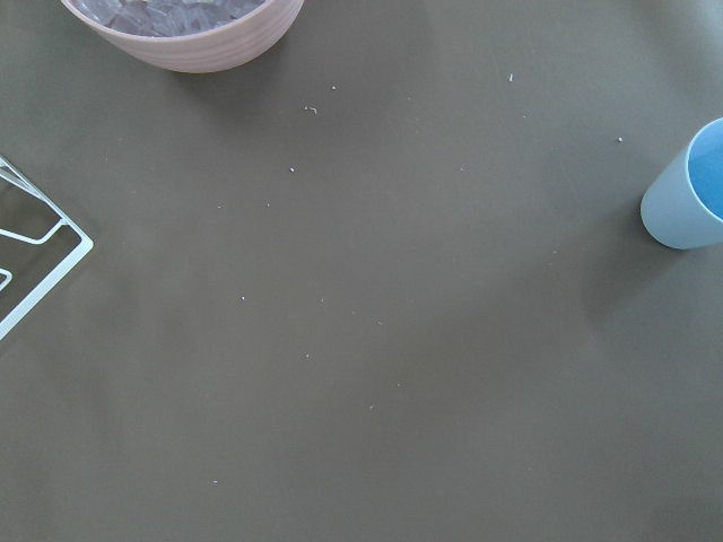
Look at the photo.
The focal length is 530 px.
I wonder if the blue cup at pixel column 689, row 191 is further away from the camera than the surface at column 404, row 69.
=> No
